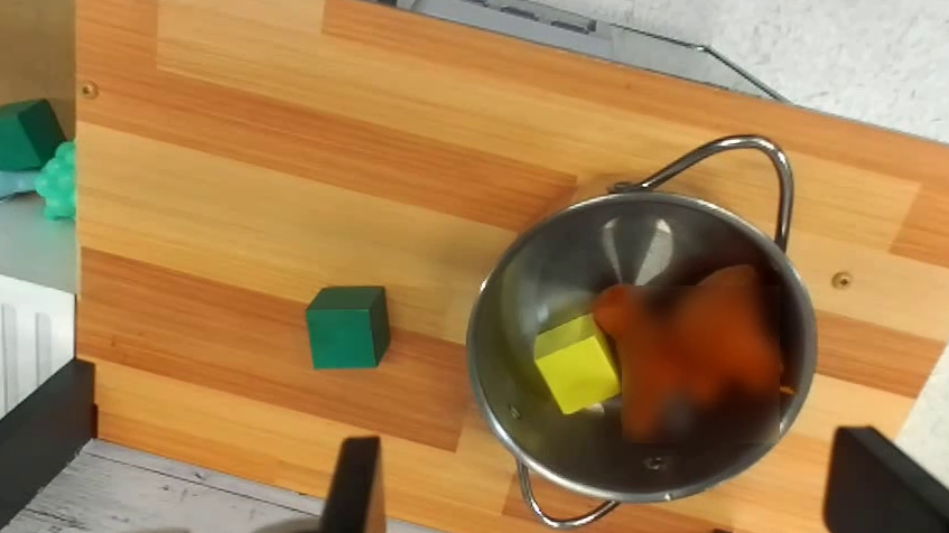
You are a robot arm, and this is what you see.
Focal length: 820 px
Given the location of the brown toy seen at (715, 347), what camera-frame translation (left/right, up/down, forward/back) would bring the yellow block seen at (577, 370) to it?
Right: 52 mm, up: 9 mm, back: 20 mm
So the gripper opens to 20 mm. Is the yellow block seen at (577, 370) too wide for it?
Yes
